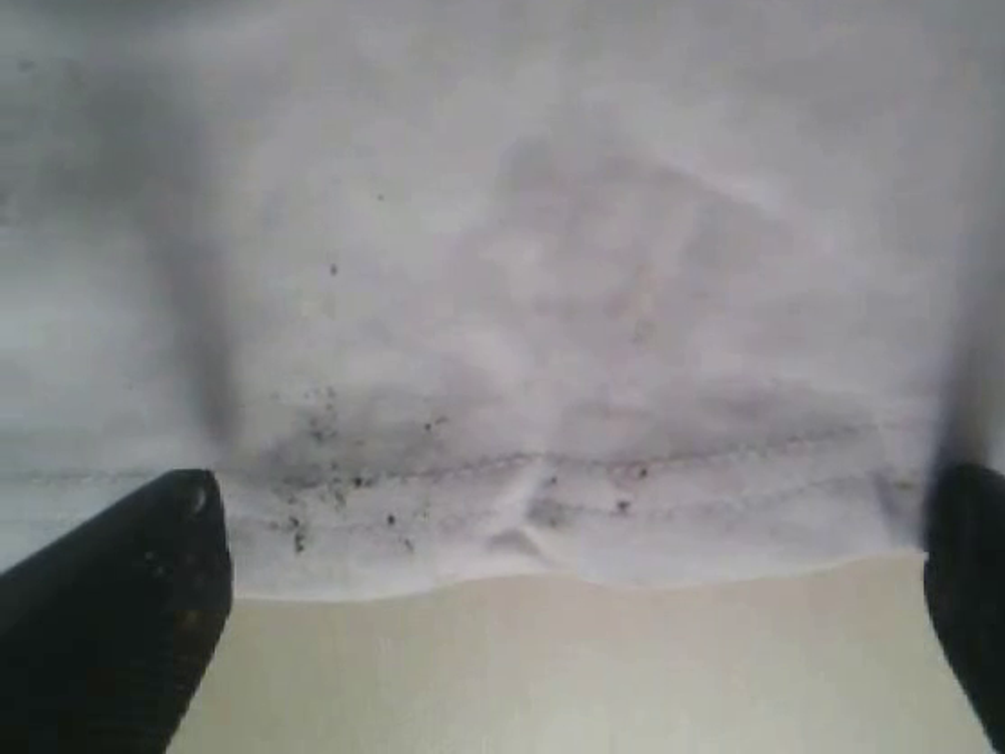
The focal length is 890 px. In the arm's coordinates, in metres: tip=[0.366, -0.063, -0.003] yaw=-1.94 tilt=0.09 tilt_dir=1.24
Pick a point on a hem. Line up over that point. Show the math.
Hem: at (578, 502)
Where the gripper would land: (590, 497)
Gap right in the image ≈ -0.002 m
Gap up in the image ≈ -0.002 m
Image right, in the arm's axes = (cos(yaw), sin(yaw)) = (cos(-1.94), sin(-1.94)) = (-0.361, -0.933)
Image up, in the arm's axes = (-sin(yaw), cos(yaw)) = (0.933, -0.361)
Move = gap right × image right + gap up × image up = -0.002 × (-0.361, -0.933) + (-0.002) × (0.933, -0.361) = (-0.001, 0.003) m
Goal = tip + move = (0.366, -0.063) + (-0.001, 0.003) = (0.365, -0.060) m
Length of the move = √((-0.001)² + 0.003²) = 0.003 m
Lined up before moving (within 0.02 m)? 0.003 < 0.02, so yes
